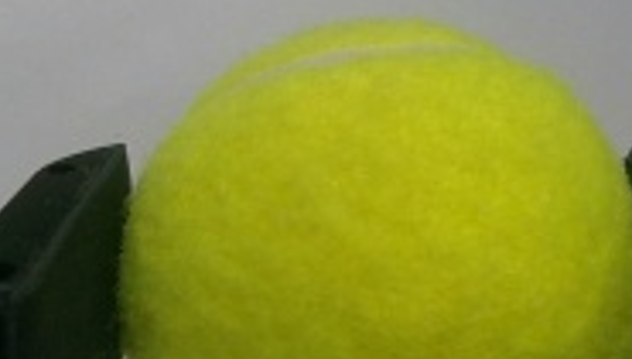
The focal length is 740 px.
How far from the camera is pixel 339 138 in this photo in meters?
0.08

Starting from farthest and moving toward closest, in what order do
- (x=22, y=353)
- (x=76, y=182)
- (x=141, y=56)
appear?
1. (x=141, y=56)
2. (x=76, y=182)
3. (x=22, y=353)

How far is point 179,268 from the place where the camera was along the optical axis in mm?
89

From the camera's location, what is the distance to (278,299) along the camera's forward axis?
81 millimetres

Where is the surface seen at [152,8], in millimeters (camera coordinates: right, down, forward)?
(-48, -50, 227)

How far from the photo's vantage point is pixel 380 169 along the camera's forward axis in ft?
0.27

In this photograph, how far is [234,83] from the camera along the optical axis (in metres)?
0.10

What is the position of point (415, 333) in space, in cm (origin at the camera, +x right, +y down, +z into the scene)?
(1.0, 1.6, 7.7)

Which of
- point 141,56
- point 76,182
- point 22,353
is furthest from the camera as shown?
point 141,56

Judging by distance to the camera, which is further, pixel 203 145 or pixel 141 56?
pixel 141 56

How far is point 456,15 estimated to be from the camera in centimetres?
24.6

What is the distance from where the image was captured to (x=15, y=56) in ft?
0.69

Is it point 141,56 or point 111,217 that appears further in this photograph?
point 141,56

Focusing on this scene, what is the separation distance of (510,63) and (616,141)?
0.15 m

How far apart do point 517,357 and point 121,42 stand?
0.17m

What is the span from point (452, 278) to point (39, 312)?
0.04 metres

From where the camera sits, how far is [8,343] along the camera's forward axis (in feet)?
0.24

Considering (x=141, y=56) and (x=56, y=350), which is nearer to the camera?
(x=56, y=350)

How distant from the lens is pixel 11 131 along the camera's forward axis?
195 mm

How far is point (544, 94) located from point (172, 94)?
0.14m

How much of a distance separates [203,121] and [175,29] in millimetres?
137

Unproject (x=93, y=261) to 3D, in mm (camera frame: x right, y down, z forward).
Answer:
(-28, 10, 93)

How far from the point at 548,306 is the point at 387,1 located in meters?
0.18
